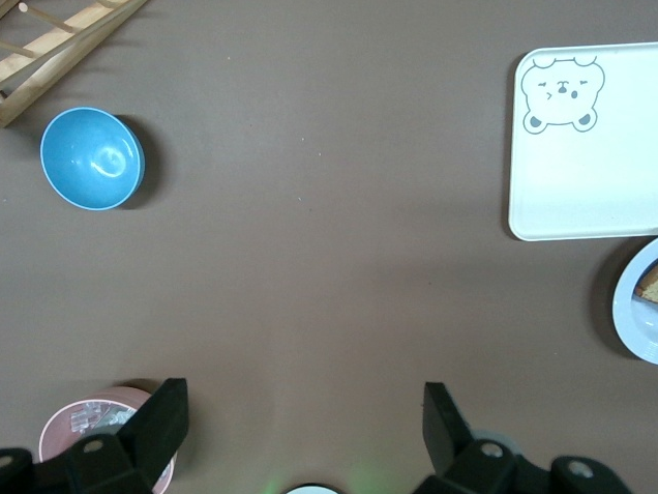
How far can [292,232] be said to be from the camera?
1.994 ft

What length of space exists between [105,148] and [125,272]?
0.188 metres

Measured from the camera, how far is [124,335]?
0.646 metres

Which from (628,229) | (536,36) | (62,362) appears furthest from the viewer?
(62,362)

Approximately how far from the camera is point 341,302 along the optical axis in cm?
62.9

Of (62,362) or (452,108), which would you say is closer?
(452,108)

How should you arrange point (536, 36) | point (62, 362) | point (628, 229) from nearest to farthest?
point (536, 36)
point (628, 229)
point (62, 362)

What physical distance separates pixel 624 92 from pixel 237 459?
2.722 feet

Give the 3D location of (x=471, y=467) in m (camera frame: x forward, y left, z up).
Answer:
(0.096, -0.035, -0.054)

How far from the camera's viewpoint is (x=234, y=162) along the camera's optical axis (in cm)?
58.9

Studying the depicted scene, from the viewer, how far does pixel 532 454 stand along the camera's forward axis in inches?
26.64

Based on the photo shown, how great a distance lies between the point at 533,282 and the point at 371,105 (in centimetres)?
36.5

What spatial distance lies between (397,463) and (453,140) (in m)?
0.542

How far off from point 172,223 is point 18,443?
488mm

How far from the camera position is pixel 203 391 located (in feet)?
2.178

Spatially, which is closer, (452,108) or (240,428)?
(452,108)

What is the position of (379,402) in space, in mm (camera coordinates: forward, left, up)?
(662, -83, -258)

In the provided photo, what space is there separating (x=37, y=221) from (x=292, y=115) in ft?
1.382

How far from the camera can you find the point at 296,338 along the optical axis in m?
0.642

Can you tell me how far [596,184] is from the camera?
58.3 centimetres

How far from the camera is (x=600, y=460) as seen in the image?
677mm

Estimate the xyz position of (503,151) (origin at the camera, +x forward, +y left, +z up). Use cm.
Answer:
(57.8, -25.3, 13.8)
